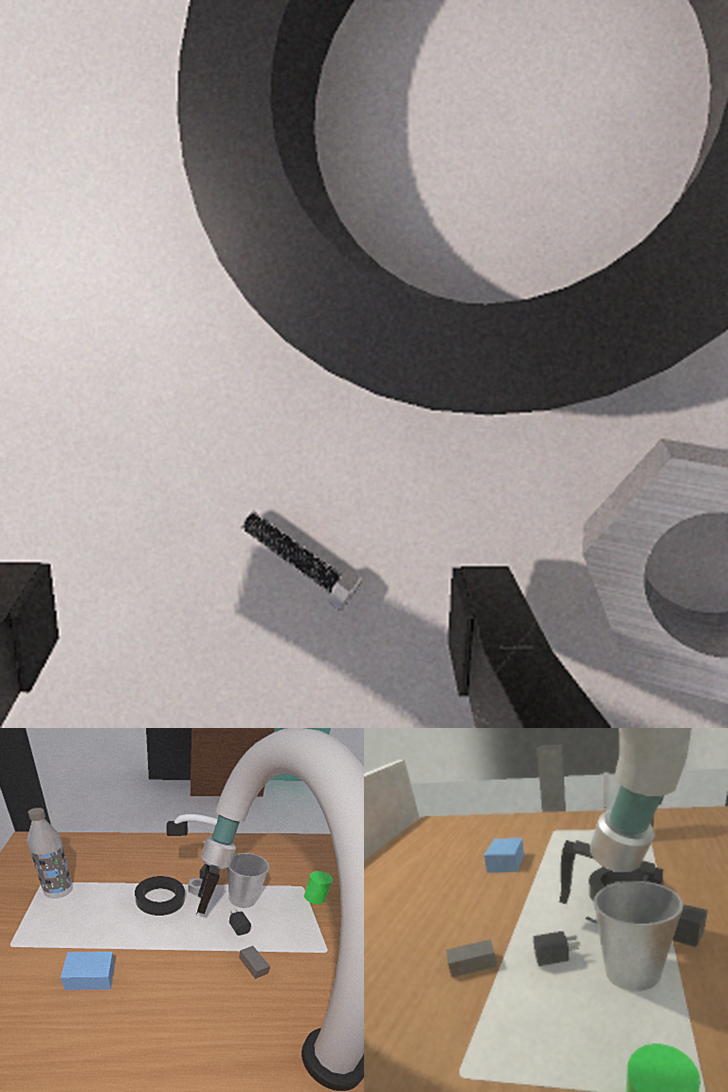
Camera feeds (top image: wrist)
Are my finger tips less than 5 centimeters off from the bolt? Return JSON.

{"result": true}

